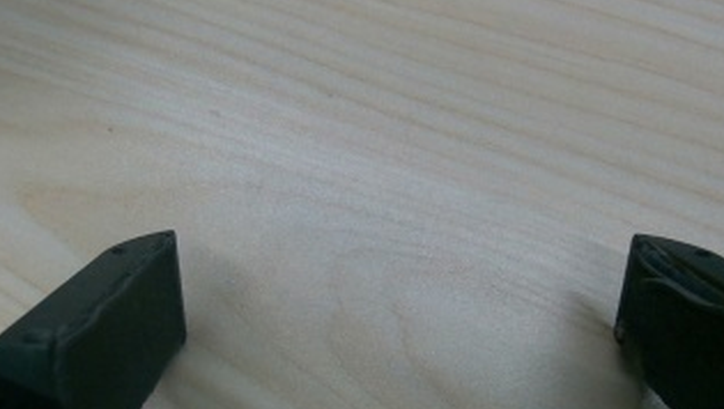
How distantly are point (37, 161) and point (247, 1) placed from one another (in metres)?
0.073

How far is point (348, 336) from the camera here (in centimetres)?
9.9

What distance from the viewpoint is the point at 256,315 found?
0.332 ft

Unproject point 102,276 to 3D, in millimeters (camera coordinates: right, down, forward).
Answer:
(-36, 10, 69)

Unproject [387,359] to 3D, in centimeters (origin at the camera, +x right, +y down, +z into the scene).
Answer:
(0.5, 3.1, 9.7)

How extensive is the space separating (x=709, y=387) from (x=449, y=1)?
120 millimetres

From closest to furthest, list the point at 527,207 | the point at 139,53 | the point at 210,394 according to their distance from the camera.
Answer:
the point at 210,394
the point at 527,207
the point at 139,53

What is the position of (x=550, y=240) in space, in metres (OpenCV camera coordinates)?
(0.042, 0.008, 0.111)

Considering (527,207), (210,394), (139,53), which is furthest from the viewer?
(139,53)

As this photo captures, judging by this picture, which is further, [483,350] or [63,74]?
[63,74]

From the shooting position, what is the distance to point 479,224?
4.43 inches

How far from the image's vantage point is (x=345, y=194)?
116mm

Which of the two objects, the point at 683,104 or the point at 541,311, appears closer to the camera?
the point at 541,311

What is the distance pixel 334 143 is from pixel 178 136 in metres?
0.039

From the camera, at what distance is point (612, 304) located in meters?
0.104

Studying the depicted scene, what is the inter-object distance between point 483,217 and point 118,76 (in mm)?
102

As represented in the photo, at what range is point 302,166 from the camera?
12.0 cm

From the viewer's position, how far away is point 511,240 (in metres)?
0.111

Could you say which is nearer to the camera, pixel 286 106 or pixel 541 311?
pixel 541 311

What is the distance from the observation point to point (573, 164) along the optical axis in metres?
0.121

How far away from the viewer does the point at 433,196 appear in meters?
0.116

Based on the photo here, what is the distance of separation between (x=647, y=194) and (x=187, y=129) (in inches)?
4.39

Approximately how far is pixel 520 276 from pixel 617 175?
0.037m
